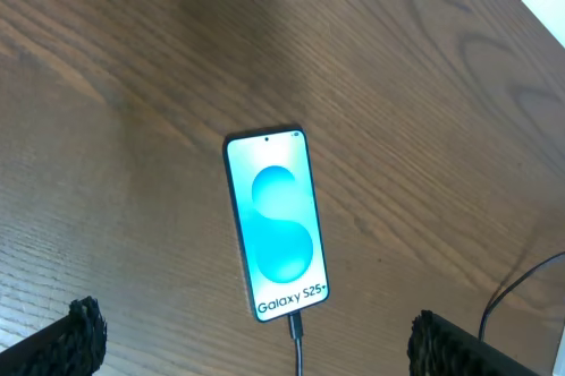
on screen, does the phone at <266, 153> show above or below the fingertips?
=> In the photo, the phone at <266, 153> is above the fingertips.
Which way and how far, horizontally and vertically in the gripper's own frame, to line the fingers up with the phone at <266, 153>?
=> Shift 0.8 cm right and 2.4 cm down.
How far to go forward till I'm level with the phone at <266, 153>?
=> Estimated 22.1 cm.
